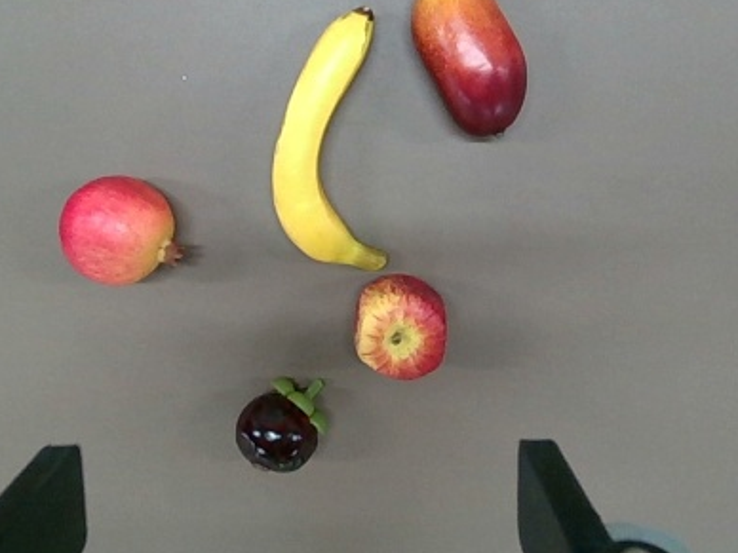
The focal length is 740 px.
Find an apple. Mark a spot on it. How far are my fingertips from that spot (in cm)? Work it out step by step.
Where the fingertips would meet: at (305, 459), depth ~ 16.4 cm
Apple: at (402, 324), depth ~ 50.9 cm
Forward = object depth - fingertip depth = 50.9 - 16.4 = 34.5 cm
Right of the fingertips ~ 4.5 cm
Down from the fingertips ~ 3.6 cm
Distance = sqrt(forward**2 + right**2 + down**2) = sqrt(34.5**2 + 4.5**2 + 3.6**2) = 35.0 cm
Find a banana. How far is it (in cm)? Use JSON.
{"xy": [312, 143], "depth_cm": 51.5}
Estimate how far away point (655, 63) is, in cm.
53.5
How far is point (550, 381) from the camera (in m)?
0.571
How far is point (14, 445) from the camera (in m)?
0.596
